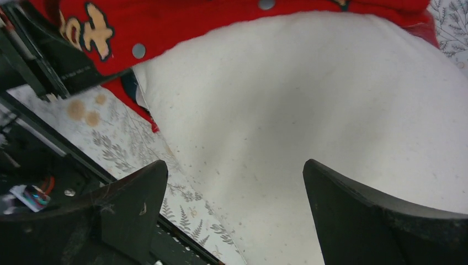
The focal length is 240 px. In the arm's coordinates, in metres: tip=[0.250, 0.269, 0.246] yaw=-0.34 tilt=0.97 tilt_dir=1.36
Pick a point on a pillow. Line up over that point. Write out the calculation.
Pillow: pixel (309, 105)
Where the gripper would land: (248, 161)
Error right in the picture: about 0.050 m
Error up in the picture: about 0.043 m
Picture right, in the arm's axes = (cos(yaw), sin(yaw)) = (cos(-0.34), sin(-0.34)) = (0.943, -0.333)
Picture up, in the arm's axes = (-sin(yaw), cos(yaw)) = (0.333, 0.943)
Move = error right * picture right + error up * picture up = 0.050 * (0.943, -0.333) + 0.043 * (0.333, 0.943) = (0.061, 0.024) m
Target = tip + move = (0.250, 0.269) + (0.061, 0.024) = (0.311, 0.293) m
Distance to move = sqrt(0.061^2 + 0.024^2) = 0.066 m
Lined up before the move (within 0.02 m)? 0.066 >= 0.02, so no
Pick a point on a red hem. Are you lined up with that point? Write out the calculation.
Red hem: pixel (220, 22)
Where the gripper would land: (248, 161)
Error right in the picture: about -0.021 m
Error up in the picture: about 0.121 m
Picture right, in the arm's axes = (cos(yaw), sin(yaw)) = (cos(-0.34), sin(-0.34)) = (0.943, -0.333)
Picture up, in the arm's axes = (-sin(yaw), cos(yaw)) = (0.333, 0.943)
Move = error right * picture right + error up * picture up = -0.021 * (0.943, -0.333) + 0.121 * (0.333, 0.943) = (0.020, 0.121) m
Target = tip + move = (0.250, 0.269) + (0.020, 0.121) = (0.270, 0.390) m
Distance to move = sqrt(0.020^2 + 0.121^2) = 0.123 m
Lined up (within 0.02 m)? 0.123 >= 0.02, so no
